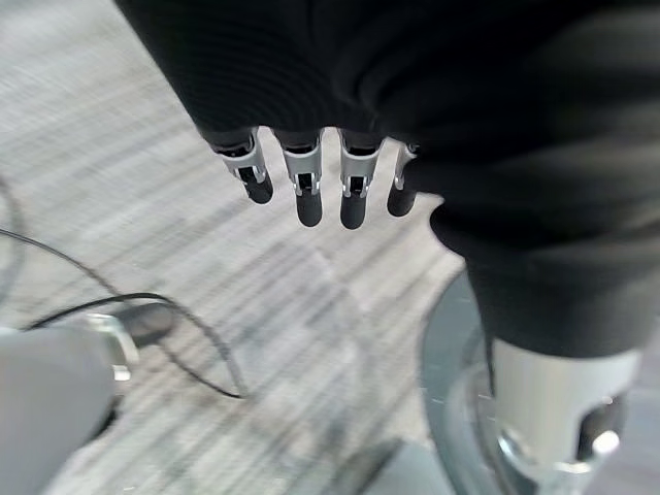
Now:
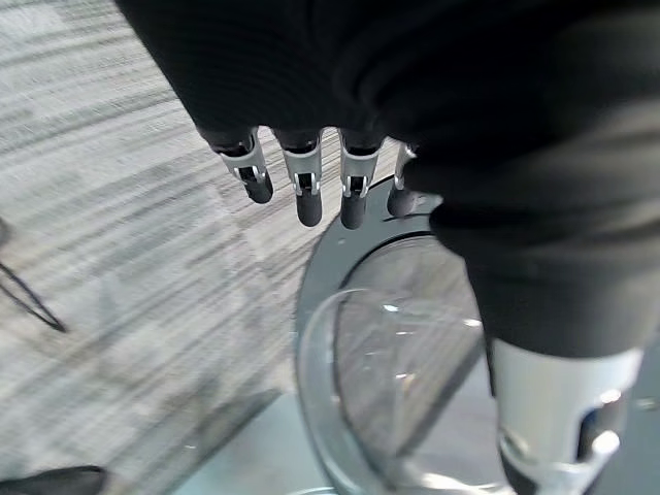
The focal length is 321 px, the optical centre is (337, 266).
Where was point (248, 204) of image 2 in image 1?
[349, 261]
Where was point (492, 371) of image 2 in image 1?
on the gripper
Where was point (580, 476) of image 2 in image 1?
on the gripper
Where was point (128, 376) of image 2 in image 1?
[272, 431]
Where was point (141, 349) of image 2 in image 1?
[280, 404]
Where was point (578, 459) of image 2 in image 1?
on the gripper
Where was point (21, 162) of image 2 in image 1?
[184, 262]
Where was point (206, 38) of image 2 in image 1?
on the gripper
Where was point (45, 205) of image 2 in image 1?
[203, 293]
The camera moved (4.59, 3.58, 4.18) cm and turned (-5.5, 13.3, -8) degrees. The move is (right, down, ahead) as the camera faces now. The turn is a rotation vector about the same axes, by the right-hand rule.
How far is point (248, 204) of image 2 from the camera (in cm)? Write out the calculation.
Match in image 1: (349, 261)
Lens distortion: small
Without the rotation = (349, 261) rotated by (5.5, -13.3, 8) degrees = (277, 226)
Shift in x = 277 − 248 = 29 px
Pixels from centre = 277 − 337 = -60 px
Depth = (focal length × move right − pixels from centre × move ahead) / shift = (321 × 4.59 − (-60) × 4.18) / 29 = (1473.39 − (-250.8)) / 29 = 1724.19 / 29 = 59.5 cm
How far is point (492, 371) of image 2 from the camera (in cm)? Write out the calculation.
Match in image 1: it moves with the camera, so can't triangulate
Depth ≈ 8.8 cm
